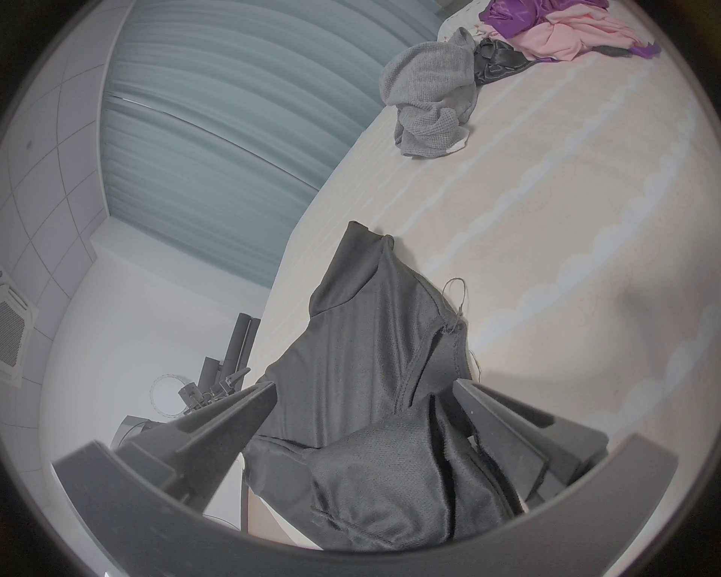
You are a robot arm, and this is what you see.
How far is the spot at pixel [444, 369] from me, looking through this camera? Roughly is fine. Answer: ~12 cm
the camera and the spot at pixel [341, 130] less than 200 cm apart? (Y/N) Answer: Y
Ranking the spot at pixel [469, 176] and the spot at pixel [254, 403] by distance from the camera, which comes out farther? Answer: The spot at pixel [469, 176]
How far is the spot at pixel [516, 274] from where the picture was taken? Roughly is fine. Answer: ~10 cm
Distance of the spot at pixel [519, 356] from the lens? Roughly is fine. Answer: ~9 cm
